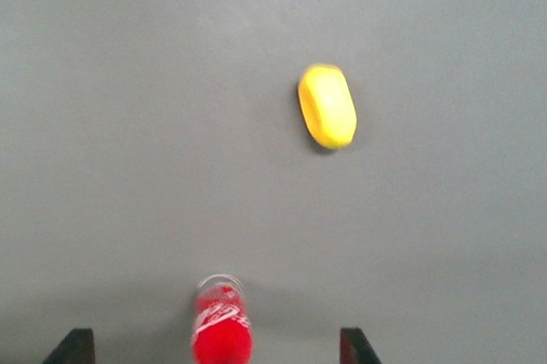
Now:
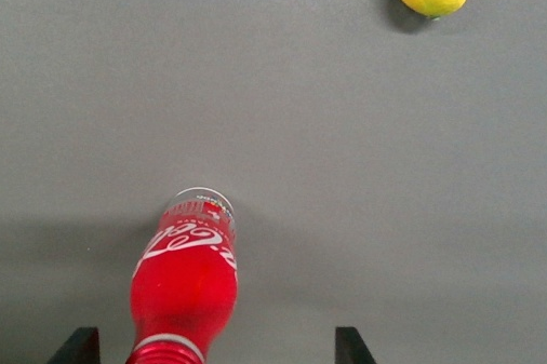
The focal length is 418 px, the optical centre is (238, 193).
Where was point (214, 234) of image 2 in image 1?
[234, 307]
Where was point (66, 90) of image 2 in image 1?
[120, 231]
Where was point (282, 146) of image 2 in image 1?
[261, 238]
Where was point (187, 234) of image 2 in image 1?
[217, 313]
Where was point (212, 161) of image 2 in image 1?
[219, 256]
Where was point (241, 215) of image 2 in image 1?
[247, 286]
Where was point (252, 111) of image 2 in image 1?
[238, 220]
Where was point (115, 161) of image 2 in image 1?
[157, 268]
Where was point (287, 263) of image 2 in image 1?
[280, 311]
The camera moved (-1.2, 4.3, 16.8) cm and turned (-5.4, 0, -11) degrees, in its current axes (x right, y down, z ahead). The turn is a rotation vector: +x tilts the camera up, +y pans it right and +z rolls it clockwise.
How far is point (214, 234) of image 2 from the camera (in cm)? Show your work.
Match in image 1: (234, 307)
Lens distortion: small
Without the rotation = (234, 307) rotated by (5.4, 0, 11) degrees = (217, 263)
Parallax in y = 263 - 234 = 29 px
Pixels from centre = 263 - 193 = 70 px
Depth = (focal length * move down - pixels from centre * move ahead) / parallax = (418 * 4.3 - 70 * 16.8) / 29 = (1797.4 - 1176) / 29 = 621.4 / 29 = 21.4 cm
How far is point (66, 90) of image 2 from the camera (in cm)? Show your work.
Match in image 1: (120, 231)
Lens distortion: small
Without the rotation = (120, 231) rotated by (5.4, 0, 11) degrees = (119, 169)
Parallax in y = 169 - 90 = 79 px
Pixels from centre = 169 - 193 = -24 px
Depth = (focal length * move down - pixels from centre * move ahead) / parallax = (418 * 4.3 - (-24) * 16.8) / 79 = (1797.4 - (-403.2)) / 79 = 2200.6 / 79 = 27.9 cm
